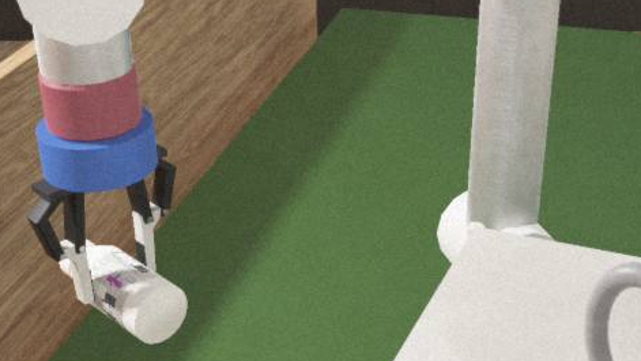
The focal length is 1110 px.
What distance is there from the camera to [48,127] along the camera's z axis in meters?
0.75

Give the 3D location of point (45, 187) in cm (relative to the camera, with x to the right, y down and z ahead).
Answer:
(-18.3, 0.5, 75.4)

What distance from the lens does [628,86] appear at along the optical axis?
1566 mm

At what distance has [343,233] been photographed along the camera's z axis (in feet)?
4.04

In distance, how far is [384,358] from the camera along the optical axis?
3.385 feet

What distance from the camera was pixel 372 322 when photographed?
108.4cm

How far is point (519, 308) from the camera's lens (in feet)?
1.81

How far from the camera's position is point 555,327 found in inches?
21.11

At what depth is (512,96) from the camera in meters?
0.83

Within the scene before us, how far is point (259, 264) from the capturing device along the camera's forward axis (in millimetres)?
1182
